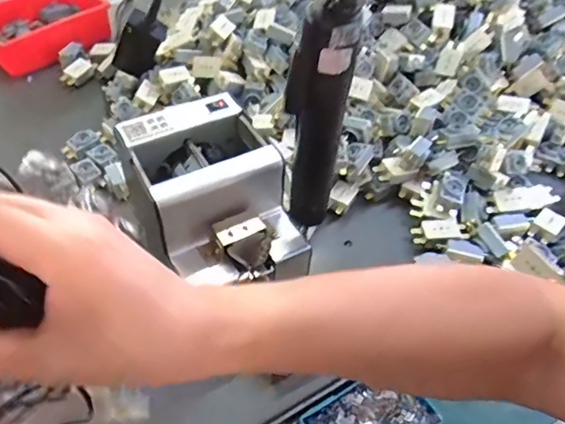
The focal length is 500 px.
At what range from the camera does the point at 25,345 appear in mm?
198

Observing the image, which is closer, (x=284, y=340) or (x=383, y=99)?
(x=284, y=340)

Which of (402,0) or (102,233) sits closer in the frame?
(102,233)

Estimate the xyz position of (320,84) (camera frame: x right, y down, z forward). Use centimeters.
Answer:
(2.7, -9.0, 35.2)

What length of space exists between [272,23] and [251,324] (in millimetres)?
520

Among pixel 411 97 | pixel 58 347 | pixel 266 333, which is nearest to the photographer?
pixel 58 347

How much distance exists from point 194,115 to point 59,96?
383mm

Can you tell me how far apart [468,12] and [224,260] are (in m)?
0.522

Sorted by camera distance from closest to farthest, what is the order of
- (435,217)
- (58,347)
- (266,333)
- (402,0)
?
(58,347) → (266,333) → (435,217) → (402,0)

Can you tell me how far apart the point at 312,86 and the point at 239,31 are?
37.5 centimetres

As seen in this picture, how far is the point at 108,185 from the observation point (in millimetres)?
597

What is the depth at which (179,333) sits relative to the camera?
0.224 metres

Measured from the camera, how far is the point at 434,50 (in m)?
0.708

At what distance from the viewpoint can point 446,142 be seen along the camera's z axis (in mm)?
601

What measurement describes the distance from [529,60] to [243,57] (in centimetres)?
39.7

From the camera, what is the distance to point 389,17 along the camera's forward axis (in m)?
0.709

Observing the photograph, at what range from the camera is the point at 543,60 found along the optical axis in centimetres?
70.5

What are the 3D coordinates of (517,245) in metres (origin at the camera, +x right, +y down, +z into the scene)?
(0.251, 0.035, 0.557)

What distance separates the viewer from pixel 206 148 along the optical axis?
0.531 m

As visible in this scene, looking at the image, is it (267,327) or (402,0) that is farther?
(402,0)

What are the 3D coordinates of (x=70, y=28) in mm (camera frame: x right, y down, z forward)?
(-330, -286, 745)

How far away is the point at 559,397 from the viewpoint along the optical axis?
30.2cm

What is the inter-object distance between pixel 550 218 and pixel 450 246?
5.16 inches
